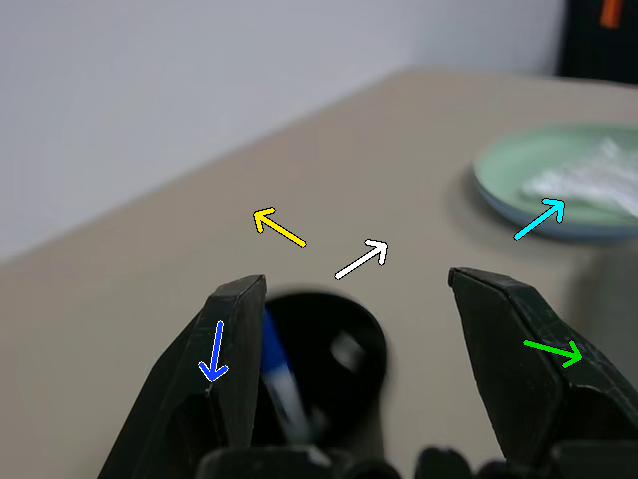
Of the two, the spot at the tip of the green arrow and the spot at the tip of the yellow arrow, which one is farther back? spot at the tip of the yellow arrow
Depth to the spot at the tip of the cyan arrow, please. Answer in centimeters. 35.1
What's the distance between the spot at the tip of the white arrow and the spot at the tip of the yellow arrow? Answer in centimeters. 15.7
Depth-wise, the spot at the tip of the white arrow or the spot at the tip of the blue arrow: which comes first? spot at the tip of the blue arrow
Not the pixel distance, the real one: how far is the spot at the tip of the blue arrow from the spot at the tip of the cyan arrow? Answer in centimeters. 37.6
